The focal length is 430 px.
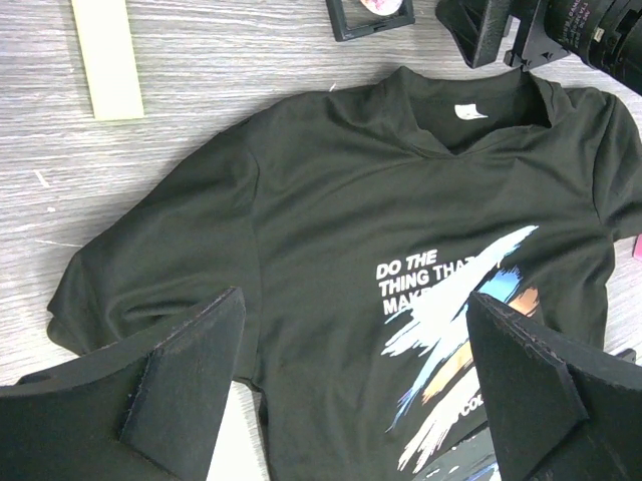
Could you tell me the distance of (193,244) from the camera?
10.93 inches

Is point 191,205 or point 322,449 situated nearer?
point 191,205

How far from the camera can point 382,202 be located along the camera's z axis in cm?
36.0

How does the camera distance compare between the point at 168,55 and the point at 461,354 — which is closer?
the point at 168,55

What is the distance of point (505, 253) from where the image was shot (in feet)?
1.41

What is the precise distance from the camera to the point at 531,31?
0.26 metres

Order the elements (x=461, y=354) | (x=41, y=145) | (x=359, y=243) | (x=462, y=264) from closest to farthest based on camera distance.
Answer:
(x=41, y=145) → (x=359, y=243) → (x=462, y=264) → (x=461, y=354)

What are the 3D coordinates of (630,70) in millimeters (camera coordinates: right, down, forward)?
(171, -94, 223)

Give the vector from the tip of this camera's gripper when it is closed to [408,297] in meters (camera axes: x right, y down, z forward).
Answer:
(0.069, 0.032, 0.237)

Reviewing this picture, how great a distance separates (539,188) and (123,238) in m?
0.40

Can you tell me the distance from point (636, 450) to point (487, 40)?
11.44 inches

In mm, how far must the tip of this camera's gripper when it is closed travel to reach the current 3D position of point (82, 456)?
95

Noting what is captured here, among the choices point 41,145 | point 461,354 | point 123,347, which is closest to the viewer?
point 123,347

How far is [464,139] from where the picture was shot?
38.4cm

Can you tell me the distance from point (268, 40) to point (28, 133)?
152 millimetres

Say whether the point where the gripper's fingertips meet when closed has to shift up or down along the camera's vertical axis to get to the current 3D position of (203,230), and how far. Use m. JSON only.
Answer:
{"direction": "up", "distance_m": 0.025}

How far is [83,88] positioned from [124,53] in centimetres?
3.2

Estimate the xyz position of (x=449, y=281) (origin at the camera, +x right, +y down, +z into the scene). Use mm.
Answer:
(122, 38, 400)

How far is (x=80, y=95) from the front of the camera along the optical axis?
0.841 feet

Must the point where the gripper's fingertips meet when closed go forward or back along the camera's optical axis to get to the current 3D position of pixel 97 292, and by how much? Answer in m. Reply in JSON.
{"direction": "forward", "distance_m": 0.096}

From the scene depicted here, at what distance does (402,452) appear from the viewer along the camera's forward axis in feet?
1.39

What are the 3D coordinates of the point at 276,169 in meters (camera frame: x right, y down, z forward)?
(-0.030, -0.050, 0.309)

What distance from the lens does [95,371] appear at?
8.0 centimetres

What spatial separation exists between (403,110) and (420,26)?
85 millimetres

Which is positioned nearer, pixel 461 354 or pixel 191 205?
pixel 191 205

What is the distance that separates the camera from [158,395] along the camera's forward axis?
0.09m

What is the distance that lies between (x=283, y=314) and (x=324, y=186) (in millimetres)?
101
